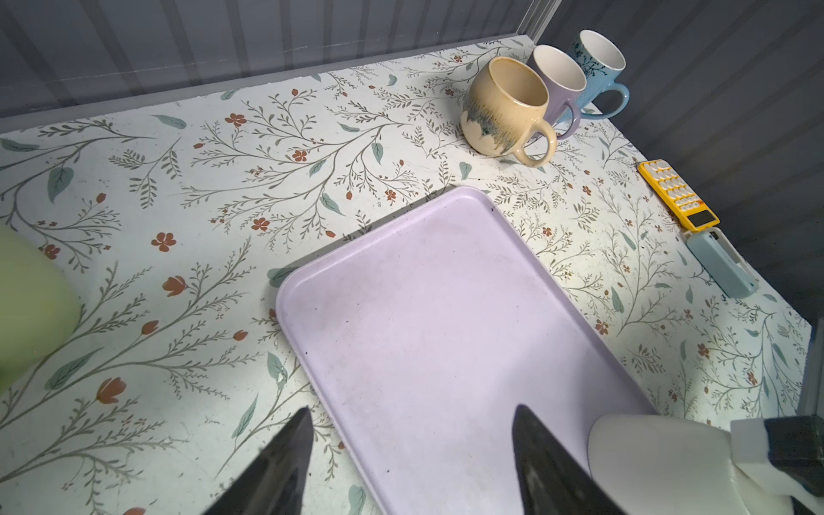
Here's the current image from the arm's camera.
Estimate the position of the mug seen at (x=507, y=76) with respect to the gripper's fingertips: three numbers x, y, z in inches, camera axes x right, y down, z forward. (4.9, -10.7, 11.3)
